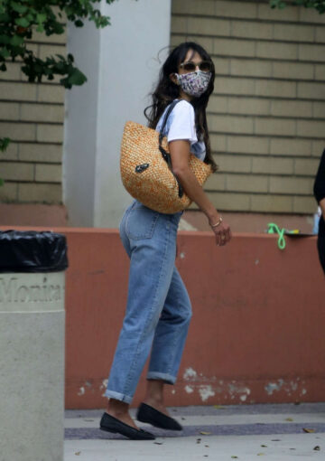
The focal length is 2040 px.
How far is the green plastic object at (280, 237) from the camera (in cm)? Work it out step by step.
Edges: (268, 223), (285, 247)
Physical size ≈ 19.9 cm
Apparent size = sqrt((285 - 268)^2 + (247 - 223)^2) = 29 px
Depth = focal length * physical size / apparent size = 2040 * 19.9 / 29 = 1399.9 cm
